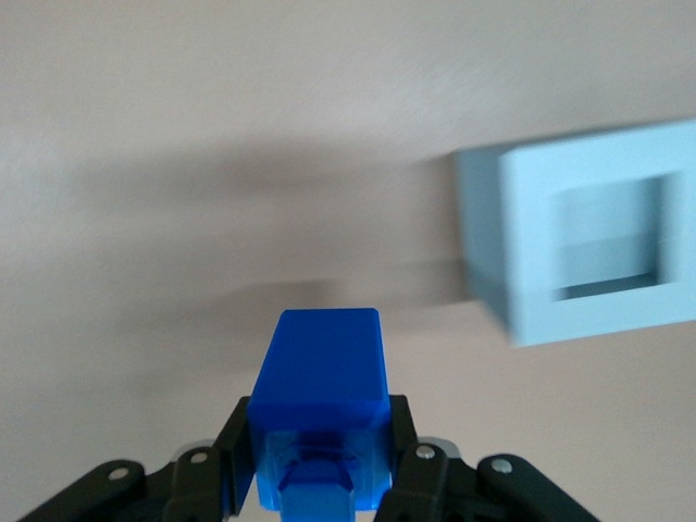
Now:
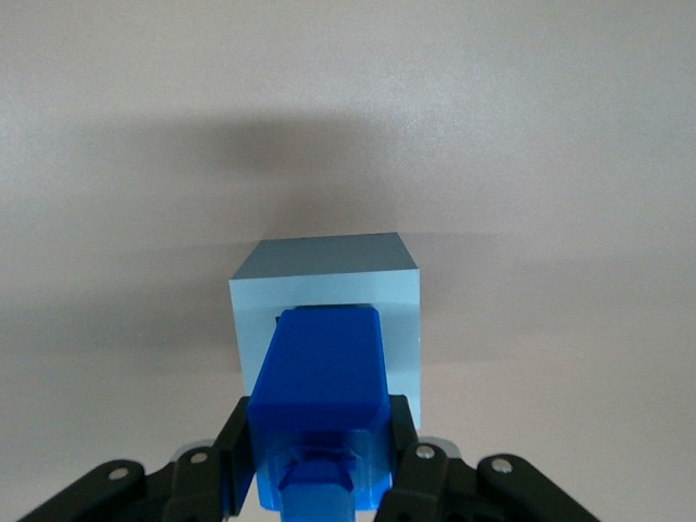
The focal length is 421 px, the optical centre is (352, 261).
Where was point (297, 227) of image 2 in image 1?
[489, 133]
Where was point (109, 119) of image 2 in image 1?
[287, 28]
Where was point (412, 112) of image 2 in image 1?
out of view
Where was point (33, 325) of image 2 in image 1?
[205, 272]
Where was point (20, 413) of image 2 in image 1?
[192, 373]
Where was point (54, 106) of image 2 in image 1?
[229, 19]
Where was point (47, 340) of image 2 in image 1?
[219, 288]
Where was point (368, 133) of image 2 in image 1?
[566, 17]
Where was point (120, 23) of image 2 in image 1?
out of view
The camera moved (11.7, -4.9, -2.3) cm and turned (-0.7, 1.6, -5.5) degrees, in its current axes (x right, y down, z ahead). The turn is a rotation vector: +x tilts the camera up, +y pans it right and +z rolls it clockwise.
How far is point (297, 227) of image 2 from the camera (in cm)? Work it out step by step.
Same point in image 1: (489, 133)
Lens distortion: small
Corrected for the turn = (489, 133) rotated by (0.7, -1.6, 5.5) degrees = (488, 142)
Disparity in x = 488 - 297 = 191 px
Pixels from centre = 488 - 352 = 136 px
Depth = (focal length · move right - pixels from centre · move ahead) / disparity = (421 · 11.7 - 136 · (-2.3)) / 191 = (4925.7 - (-312.8)) / 191 = 5238.5 / 191 = 27.4 cm
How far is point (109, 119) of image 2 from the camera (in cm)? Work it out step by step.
Same point in image 1: (287, 28)
Lens distortion: small
Corrected for the turn = (287, 28) rotated by (0.7, -1.6, 5.5) degrees = (298, 14)
Disparity in x = 298 - 109 = 189 px
Pixels from centre = 298 - 352 = -54 px
Depth = (focal length · move right - pixels from centre · move ahead) / disparity = (421 · 11.7 - (-54) · (-2.3)) / 189 = (4925.7 - 124.2) / 189 = 4801.5 / 189 = 25.4 cm
